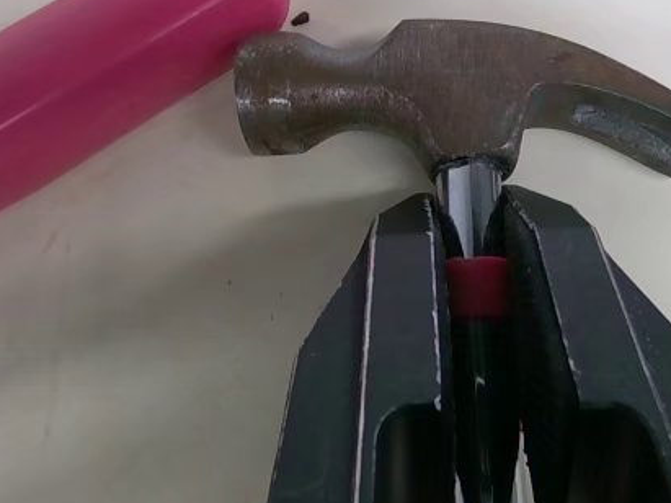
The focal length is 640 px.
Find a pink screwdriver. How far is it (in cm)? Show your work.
Pixel: (36, 97)
Opposite edges: (23, 18), (97, 149)
Size in pixels = sqrt((97 - 23)**2 + (149 - 18)**2) = 150 px
Actual size ~ 2.3 cm
Depth = focal length * actual size / size in pixels = 640 * 2.3 / 150 = 9.8 cm
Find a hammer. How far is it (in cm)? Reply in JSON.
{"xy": [451, 85], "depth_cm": 9.9}
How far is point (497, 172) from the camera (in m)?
0.10
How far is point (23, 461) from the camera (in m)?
0.09
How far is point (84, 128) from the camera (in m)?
0.10
